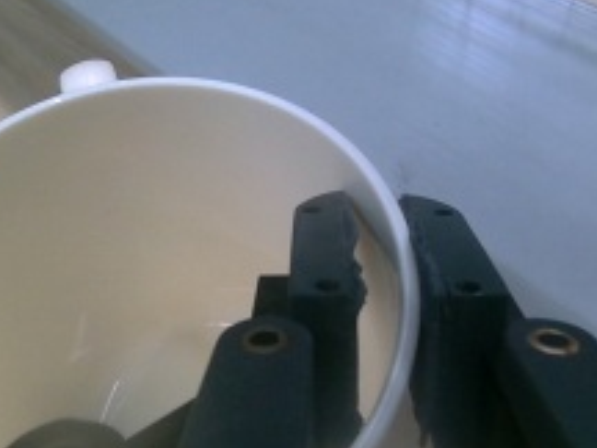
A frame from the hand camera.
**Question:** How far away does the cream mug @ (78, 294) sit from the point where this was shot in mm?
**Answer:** 165 mm

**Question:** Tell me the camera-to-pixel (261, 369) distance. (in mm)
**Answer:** 66 mm

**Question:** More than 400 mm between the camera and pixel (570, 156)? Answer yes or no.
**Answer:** No

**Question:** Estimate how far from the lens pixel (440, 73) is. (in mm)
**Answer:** 230 mm

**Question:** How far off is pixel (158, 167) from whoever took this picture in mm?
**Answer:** 154 mm

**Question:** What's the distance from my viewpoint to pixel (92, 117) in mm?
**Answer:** 134 mm

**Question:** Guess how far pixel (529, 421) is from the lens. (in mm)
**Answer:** 63 mm

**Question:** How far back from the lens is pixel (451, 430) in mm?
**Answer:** 80 mm

